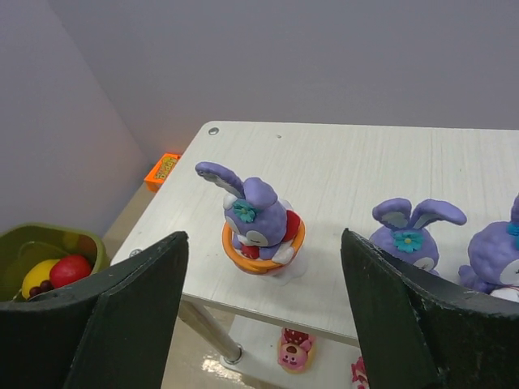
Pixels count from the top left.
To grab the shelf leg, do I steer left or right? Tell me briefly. The answer is left.
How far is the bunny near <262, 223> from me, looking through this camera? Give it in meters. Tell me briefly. The camera is 0.166m from the bunny near <262, 223>.
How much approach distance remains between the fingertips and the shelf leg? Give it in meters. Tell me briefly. That'd be 0.039m.
